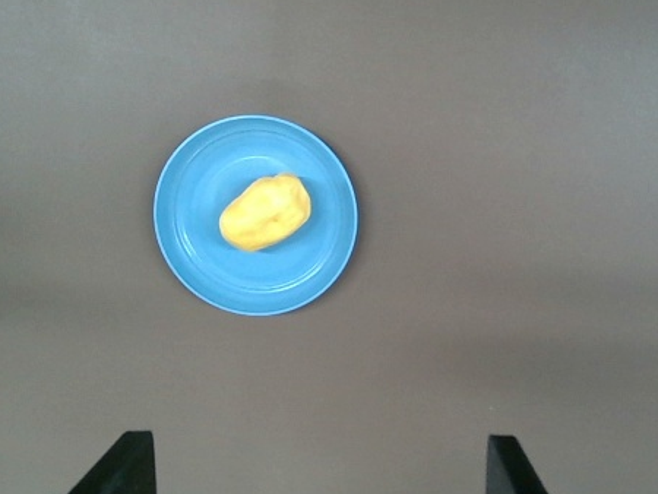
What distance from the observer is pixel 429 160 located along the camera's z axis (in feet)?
1.856

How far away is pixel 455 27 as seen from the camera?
53.9 centimetres

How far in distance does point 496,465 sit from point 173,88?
517 millimetres

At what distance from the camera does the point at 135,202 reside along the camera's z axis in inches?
23.25

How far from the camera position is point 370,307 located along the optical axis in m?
0.599

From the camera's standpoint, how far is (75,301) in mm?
616

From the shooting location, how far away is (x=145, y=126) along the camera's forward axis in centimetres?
57.5

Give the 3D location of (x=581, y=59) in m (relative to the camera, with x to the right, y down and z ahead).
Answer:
(0.248, -0.185, 0.539)

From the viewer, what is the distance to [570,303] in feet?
1.928

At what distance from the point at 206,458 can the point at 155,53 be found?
0.436 meters

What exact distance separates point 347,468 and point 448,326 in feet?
0.656

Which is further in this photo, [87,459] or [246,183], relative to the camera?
[87,459]

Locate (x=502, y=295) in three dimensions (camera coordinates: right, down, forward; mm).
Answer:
(184, 52, 589)

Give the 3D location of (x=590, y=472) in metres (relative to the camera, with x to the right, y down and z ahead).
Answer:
(0.297, 0.257, 0.624)

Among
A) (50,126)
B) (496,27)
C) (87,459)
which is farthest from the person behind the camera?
(87,459)

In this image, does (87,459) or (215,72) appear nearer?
(215,72)

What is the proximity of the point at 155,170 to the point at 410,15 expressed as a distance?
0.970 feet

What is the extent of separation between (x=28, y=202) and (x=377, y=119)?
1.207 feet

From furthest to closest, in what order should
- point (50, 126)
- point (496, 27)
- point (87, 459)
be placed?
point (87, 459) → point (50, 126) → point (496, 27)

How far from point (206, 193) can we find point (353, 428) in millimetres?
300

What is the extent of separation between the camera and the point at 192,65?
22.06 inches

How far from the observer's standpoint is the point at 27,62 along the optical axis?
1.865ft
